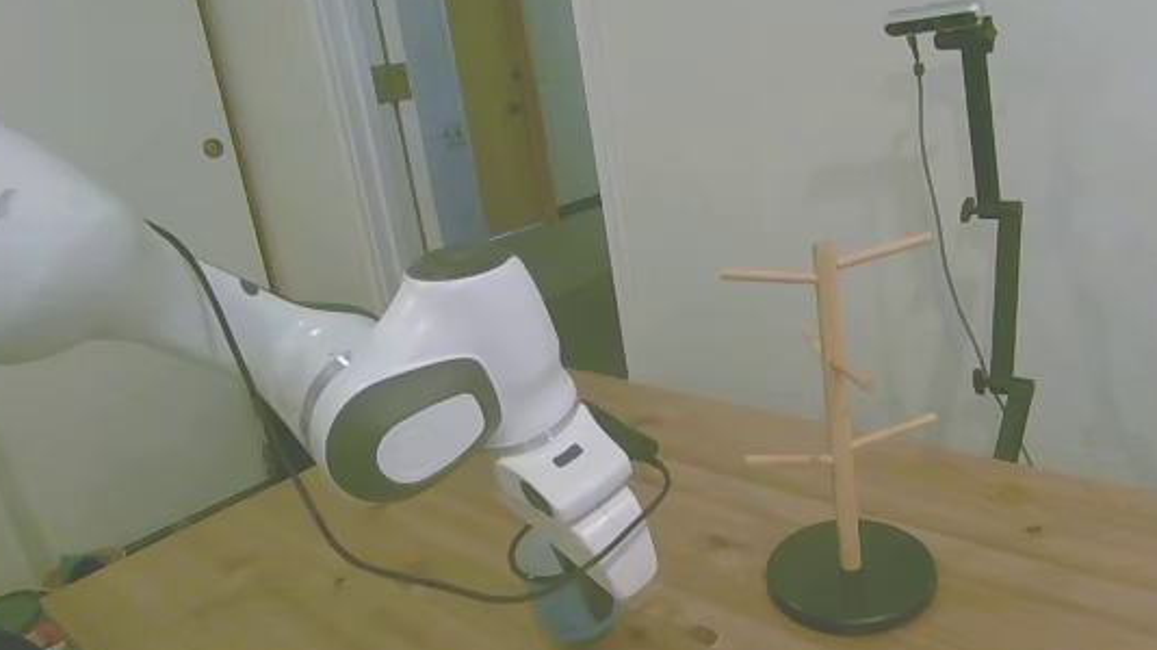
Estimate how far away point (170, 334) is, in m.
0.536
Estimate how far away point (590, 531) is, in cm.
57.4
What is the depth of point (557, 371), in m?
0.604
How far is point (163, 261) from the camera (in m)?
0.500
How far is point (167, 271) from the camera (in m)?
0.511
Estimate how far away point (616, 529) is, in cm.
58.2
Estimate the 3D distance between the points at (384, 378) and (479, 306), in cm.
7.3
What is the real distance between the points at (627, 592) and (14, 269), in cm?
40.5
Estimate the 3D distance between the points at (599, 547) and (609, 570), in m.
0.020
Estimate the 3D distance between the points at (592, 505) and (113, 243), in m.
0.321
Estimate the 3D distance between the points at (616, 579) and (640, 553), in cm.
2.4
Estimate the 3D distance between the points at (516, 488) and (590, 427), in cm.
6.6
